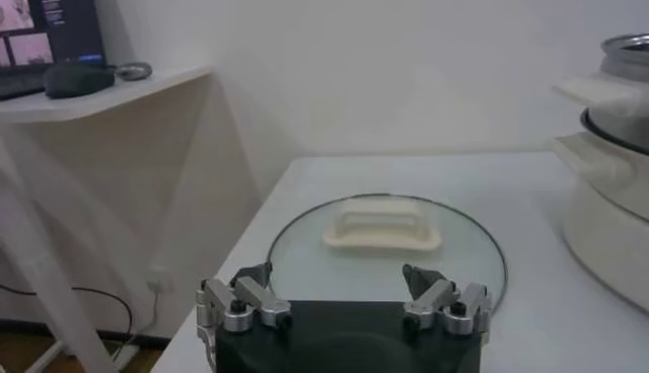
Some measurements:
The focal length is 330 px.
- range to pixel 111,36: 71.3 centimeters
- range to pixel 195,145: 79.8 centimeters
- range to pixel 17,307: 138.6 centimeters
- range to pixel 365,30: 60.7 centimeters
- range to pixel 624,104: 25.3 centimeters
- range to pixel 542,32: 55.1 centimeters
